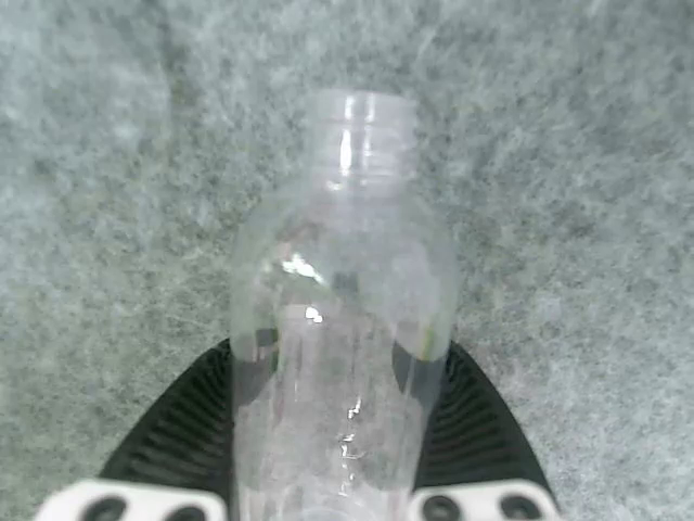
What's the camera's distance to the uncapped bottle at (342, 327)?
about 110 millimeters

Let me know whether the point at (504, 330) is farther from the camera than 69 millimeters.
yes

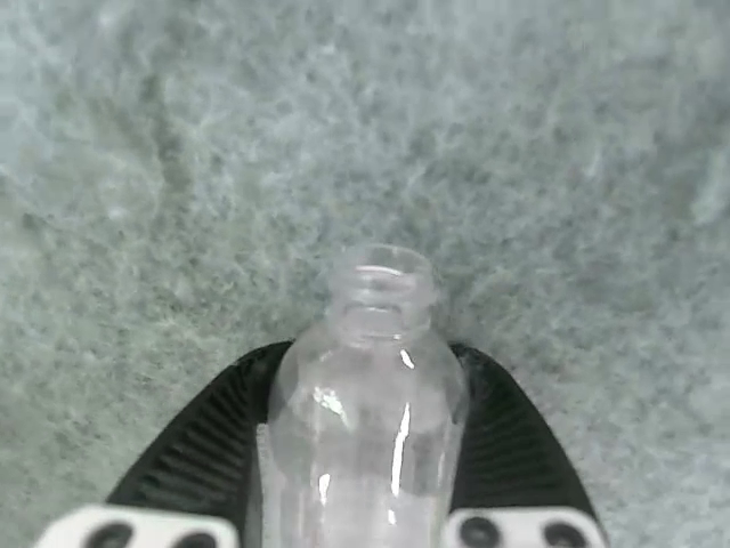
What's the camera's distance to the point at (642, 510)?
about 138 millimeters

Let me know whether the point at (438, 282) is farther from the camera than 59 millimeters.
yes

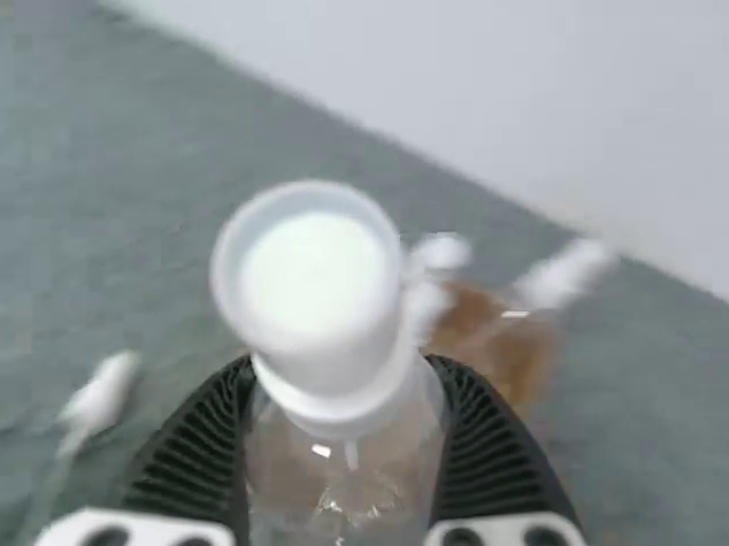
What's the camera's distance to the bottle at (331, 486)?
about 103 millimeters

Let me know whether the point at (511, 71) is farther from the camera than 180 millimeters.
yes

